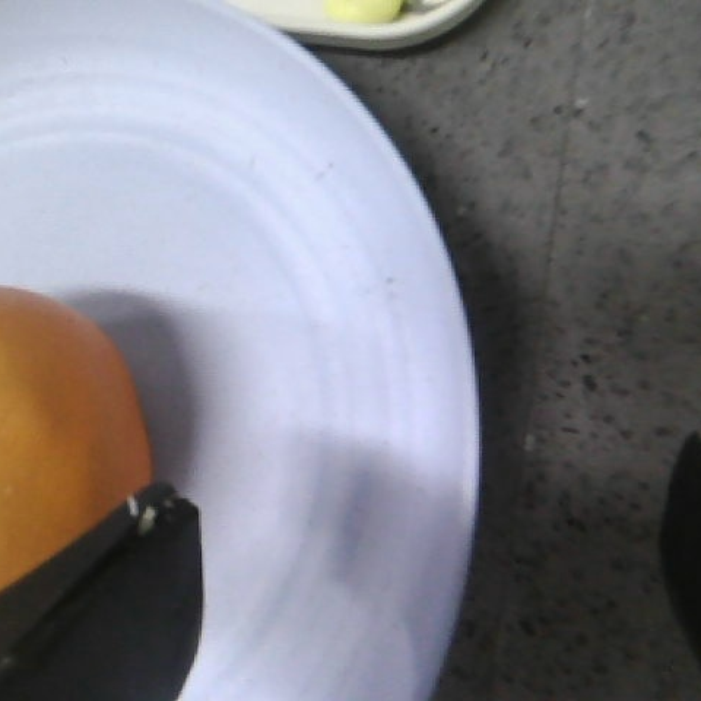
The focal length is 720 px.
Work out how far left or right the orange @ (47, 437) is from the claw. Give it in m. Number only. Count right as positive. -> -0.070
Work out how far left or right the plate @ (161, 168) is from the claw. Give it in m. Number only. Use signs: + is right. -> -0.069
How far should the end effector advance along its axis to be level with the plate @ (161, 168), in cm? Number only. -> 9.3
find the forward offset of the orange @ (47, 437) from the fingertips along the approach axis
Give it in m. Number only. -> 0.019
